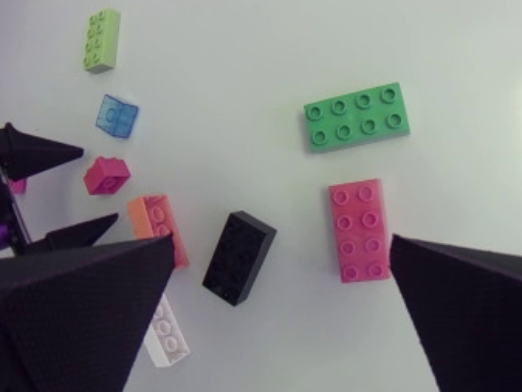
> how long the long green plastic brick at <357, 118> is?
Around 6 cm.
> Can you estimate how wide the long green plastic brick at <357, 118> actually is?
Around 3 cm.
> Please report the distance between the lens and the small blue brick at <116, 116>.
Around 29 cm.
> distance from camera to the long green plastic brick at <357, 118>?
Around 21 cm.
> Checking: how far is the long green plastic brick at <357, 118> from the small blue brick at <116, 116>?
Around 21 cm.
